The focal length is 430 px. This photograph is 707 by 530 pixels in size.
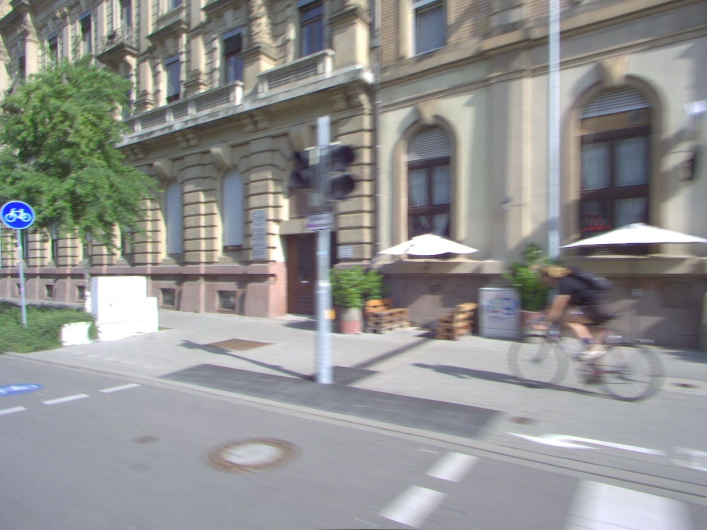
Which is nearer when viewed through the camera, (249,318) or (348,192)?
(348,192)

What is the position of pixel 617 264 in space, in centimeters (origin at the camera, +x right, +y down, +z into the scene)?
(518, 0, 837)

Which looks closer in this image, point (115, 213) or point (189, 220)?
point (115, 213)

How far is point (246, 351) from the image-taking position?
844 centimetres

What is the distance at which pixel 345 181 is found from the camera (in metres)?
5.96

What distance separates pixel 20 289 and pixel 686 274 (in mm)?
29731

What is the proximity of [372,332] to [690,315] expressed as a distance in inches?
247

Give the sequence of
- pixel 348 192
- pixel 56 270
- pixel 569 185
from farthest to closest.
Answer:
pixel 56 270 > pixel 569 185 > pixel 348 192

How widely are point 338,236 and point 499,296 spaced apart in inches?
331

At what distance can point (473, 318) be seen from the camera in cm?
978

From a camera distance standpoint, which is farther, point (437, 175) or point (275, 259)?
point (275, 259)

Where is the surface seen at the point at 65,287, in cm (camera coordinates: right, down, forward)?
(-1385, 106, 2125)

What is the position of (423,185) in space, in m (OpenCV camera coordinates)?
(1.83, -1.97, 11.22)

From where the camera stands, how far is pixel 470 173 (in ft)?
33.5

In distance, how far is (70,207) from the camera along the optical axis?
10401 millimetres

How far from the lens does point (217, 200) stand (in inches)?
610

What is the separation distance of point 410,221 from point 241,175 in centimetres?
690

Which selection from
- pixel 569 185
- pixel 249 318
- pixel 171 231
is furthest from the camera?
pixel 171 231

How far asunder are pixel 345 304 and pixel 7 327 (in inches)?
310

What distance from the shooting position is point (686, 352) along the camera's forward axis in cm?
758

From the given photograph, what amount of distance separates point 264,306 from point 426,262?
5.60 metres

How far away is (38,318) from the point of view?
10.6 meters

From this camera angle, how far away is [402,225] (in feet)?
37.0
